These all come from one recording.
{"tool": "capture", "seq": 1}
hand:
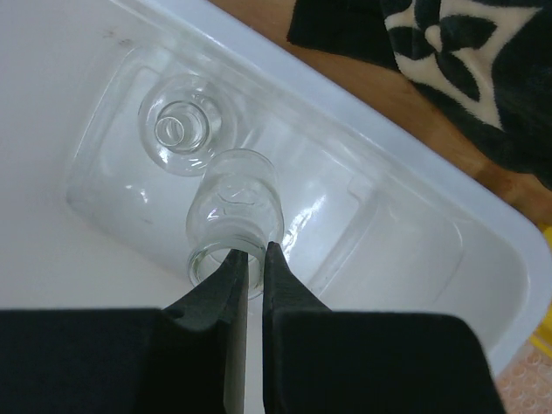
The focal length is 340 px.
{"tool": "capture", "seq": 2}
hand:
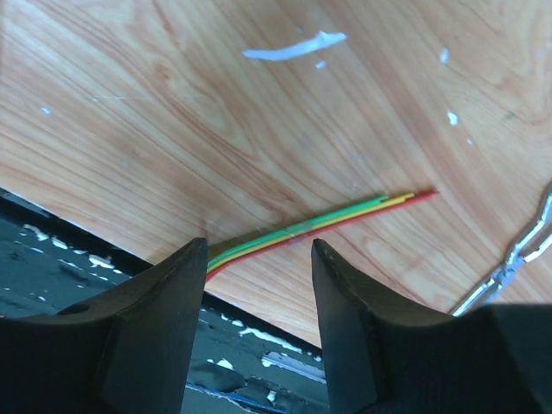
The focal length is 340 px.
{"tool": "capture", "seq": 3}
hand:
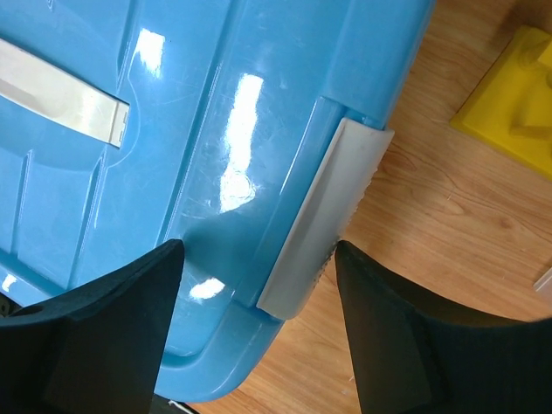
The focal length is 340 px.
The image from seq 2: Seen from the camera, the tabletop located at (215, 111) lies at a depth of 12.1cm.
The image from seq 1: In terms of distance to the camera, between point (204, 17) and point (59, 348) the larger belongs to point (204, 17).
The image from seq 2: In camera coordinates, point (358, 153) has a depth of 14.0cm.
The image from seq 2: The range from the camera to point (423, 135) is 14.0cm.
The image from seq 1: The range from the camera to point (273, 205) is 16.0cm.
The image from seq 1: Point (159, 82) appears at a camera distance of 30.0cm.
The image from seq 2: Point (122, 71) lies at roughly 10.8cm from the camera.
